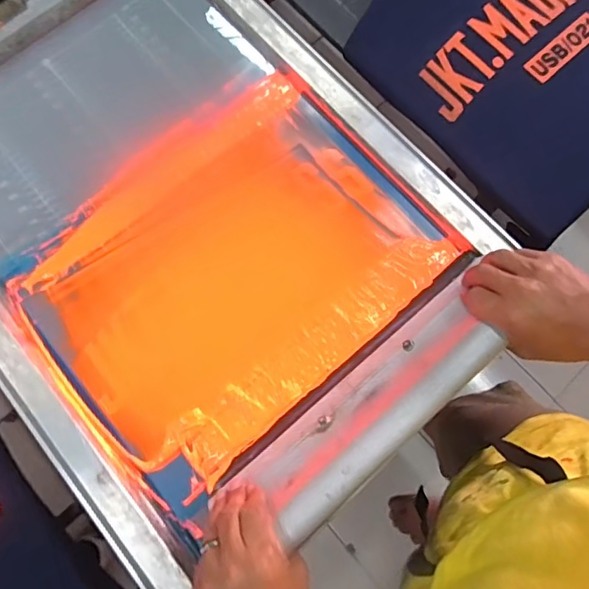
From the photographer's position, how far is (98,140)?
61.1 cm

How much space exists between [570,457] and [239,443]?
1.004 feet

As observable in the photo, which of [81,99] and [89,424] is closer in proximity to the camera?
[89,424]

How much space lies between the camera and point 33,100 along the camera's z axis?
2.039 feet

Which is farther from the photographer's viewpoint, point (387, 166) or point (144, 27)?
point (144, 27)

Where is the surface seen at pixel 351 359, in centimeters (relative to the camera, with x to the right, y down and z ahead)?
(6.1, 6.1, 52.6)

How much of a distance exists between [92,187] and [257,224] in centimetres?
19.0

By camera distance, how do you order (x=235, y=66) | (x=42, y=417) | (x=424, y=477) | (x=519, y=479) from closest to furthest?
1. (x=519, y=479)
2. (x=42, y=417)
3. (x=235, y=66)
4. (x=424, y=477)

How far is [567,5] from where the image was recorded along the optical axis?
22.61 inches

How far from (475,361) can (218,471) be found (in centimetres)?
26.2

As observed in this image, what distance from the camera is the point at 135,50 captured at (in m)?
0.629

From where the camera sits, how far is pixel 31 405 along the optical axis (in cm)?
54.2

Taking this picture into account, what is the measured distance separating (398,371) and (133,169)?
370mm

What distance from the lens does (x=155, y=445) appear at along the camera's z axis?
542mm

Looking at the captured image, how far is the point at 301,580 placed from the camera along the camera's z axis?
426mm

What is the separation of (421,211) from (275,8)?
12.12 inches

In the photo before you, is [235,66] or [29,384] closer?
[29,384]

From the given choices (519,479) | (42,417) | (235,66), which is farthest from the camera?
(235,66)

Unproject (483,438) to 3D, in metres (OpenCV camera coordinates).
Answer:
(0.255, 0.186, 0.690)

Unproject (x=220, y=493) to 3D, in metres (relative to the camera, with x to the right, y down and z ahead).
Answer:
(-0.059, 0.166, 0.482)

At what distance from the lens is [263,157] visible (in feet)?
1.923

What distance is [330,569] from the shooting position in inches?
48.74

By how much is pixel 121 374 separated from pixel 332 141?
1.080ft
